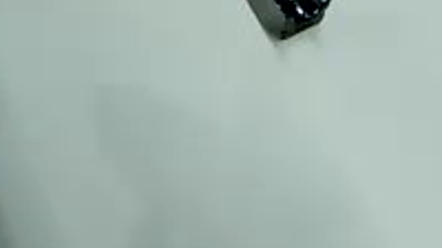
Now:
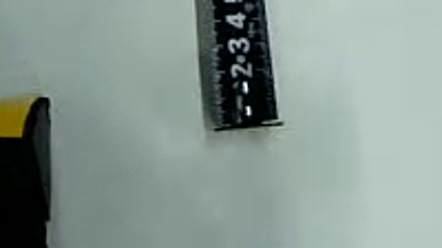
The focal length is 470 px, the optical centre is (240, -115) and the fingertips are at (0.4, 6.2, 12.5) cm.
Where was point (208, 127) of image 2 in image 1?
[271, 45]
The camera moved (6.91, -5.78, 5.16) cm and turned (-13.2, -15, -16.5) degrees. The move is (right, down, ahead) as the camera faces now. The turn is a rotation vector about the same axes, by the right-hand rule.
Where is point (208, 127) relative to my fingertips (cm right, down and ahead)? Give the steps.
Match in image 1: (271, 45)
Lens distortion: too large to triangulate
Depth ≈ 16.6 cm
Right of the camera ≈ -1.2 cm
Down from the camera ≈ 9.4 cm
Offset = (right, down, depth) − fingertips = (-1.2, 9.4, 16.6) − (0.4, 6.2, 12.5) = (-1.6, 3.2, 4.1) cm
Between the fingers? no
